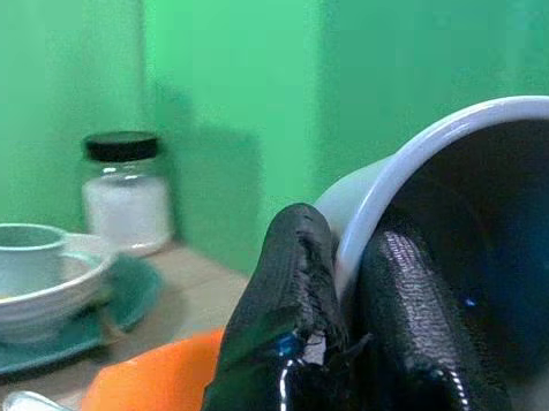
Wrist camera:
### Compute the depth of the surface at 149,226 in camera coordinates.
60.5 cm.

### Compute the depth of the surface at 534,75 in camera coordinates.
26.2 cm.

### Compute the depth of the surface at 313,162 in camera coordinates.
42.5 cm.

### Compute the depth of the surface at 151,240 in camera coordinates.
60.9 cm.

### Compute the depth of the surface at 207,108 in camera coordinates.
54.4 cm.

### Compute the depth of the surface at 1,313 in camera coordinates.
37.2 cm.

